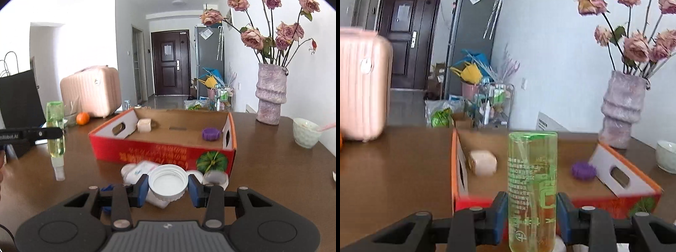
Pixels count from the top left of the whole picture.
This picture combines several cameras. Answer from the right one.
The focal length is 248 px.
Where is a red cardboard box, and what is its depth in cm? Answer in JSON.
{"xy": [630, 181], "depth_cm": 44.5}
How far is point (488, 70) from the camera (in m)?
2.486
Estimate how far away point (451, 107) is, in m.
2.744
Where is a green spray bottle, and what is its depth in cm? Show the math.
Location: (532, 191)
Opposite edges: (508, 198), (556, 199)
Apparent size = √((556 - 508)² + (199 - 198)²) = 48 px
Actual size ≈ 2.7 cm
Distance = focal length · actual size / apparent size = 248 · 2.7 / 48 = 14.0 cm
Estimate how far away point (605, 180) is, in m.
0.509
